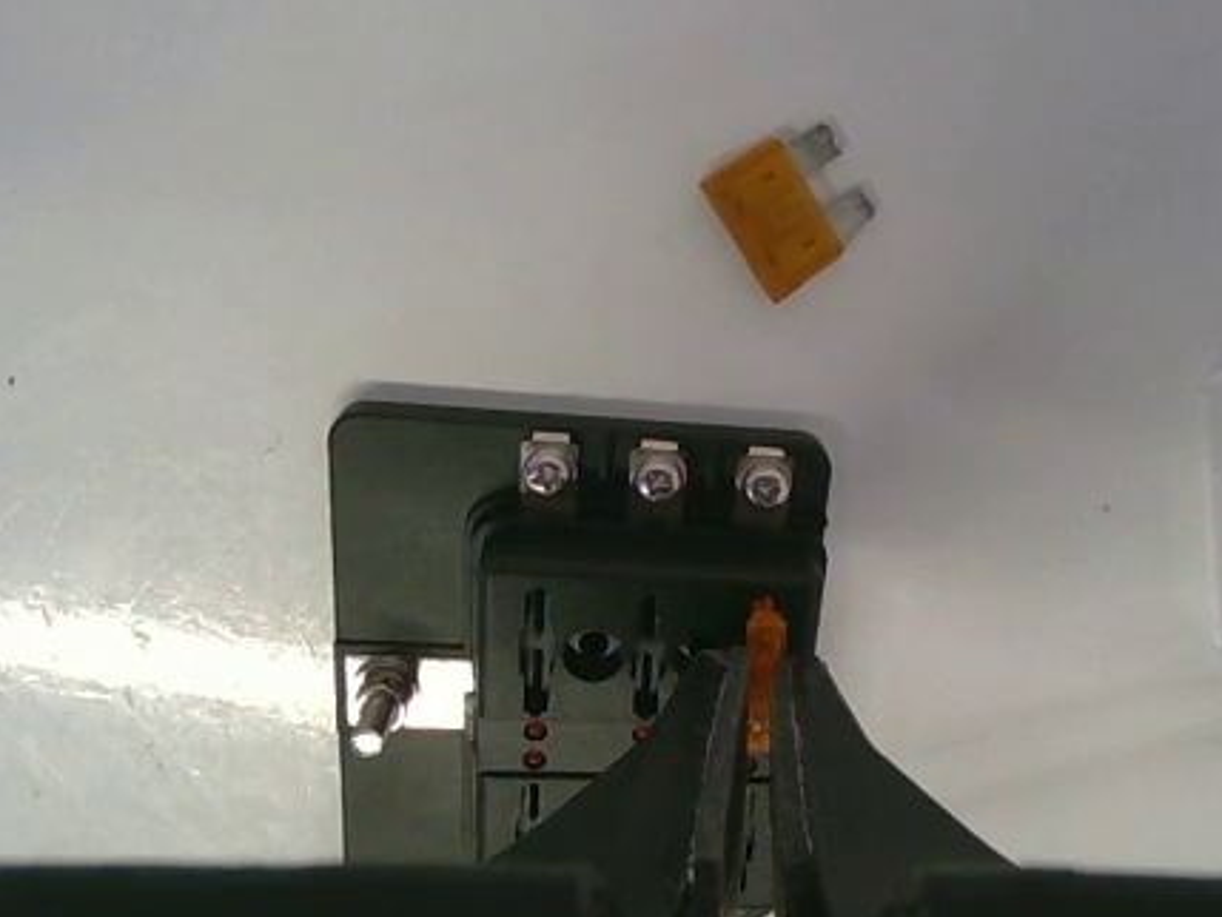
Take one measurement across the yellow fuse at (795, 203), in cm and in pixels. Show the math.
Actual size ≈ 1.9 cm
Edges: (759, 143), (833, 264)
Size in the image = √((833 - 759)² + (264 - 143)²) = 142 px
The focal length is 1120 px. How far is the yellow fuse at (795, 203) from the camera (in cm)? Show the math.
Depth = focal length · actual size / size in the image = 1120 · 1.9 / 142 = 15.0 cm
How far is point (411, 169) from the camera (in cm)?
14.4
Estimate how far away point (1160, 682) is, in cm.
18.5
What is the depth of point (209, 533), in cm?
16.0
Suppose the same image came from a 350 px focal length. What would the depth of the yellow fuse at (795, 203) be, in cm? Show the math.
Depth = focal length · actual size / size in the image = 350 · 1.9 / 142 = 4.7 cm
